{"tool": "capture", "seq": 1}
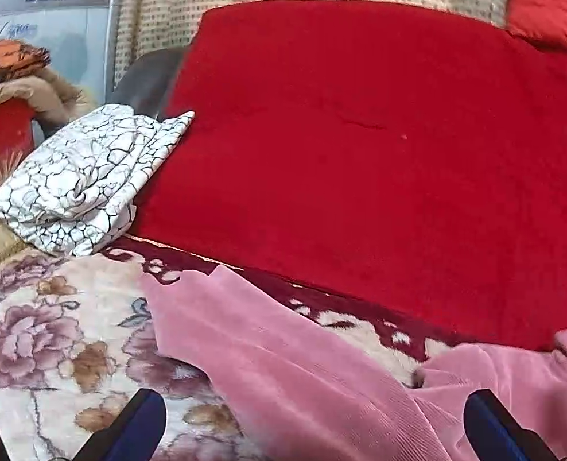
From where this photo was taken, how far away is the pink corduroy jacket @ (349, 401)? 22.7 cm.
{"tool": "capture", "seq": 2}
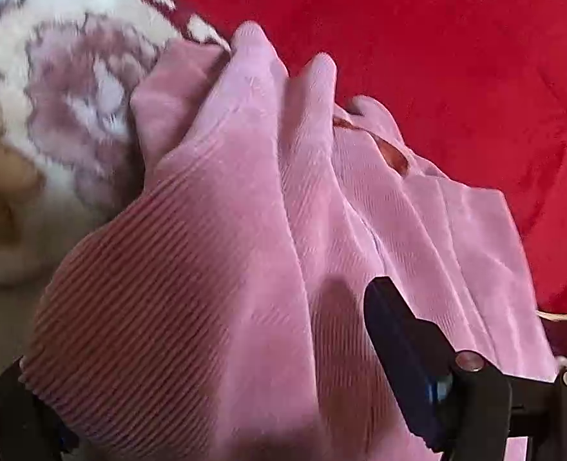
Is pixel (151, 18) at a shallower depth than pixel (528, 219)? Yes.
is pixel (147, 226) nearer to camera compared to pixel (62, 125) Yes.
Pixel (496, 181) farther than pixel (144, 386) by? 41.5 cm.
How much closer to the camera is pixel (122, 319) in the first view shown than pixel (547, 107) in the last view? 9.6 cm.
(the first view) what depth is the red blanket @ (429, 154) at 49.2 cm.
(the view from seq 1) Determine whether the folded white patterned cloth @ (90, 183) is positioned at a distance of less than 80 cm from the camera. Yes.
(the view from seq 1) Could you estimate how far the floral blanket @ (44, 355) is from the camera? 31.5 cm.
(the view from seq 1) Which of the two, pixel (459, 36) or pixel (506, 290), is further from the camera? Pixel (459, 36).
